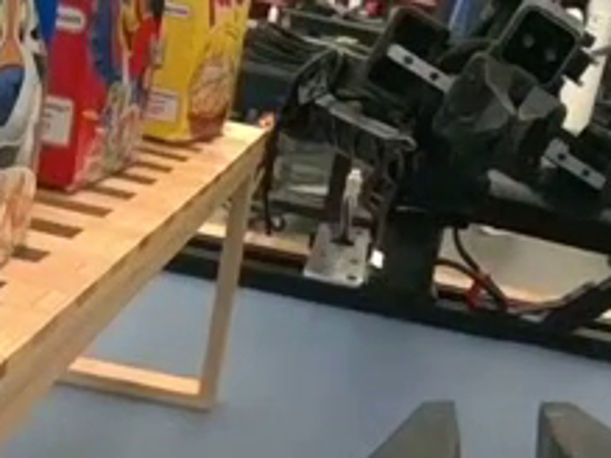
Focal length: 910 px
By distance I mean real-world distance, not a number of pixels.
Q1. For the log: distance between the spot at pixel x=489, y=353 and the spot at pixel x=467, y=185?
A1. 0.141 m.

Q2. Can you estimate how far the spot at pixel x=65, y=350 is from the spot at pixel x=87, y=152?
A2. 0.105 m.

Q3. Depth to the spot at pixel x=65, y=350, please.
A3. 0.212 m.

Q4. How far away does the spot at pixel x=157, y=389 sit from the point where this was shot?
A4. 0.542 m.

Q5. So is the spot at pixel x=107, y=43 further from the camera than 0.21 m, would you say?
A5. Yep.

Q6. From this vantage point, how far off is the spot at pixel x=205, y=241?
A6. 0.825 m.

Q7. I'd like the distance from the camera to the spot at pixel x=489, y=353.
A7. 0.722 m.

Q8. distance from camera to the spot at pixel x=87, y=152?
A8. 0.301 m.

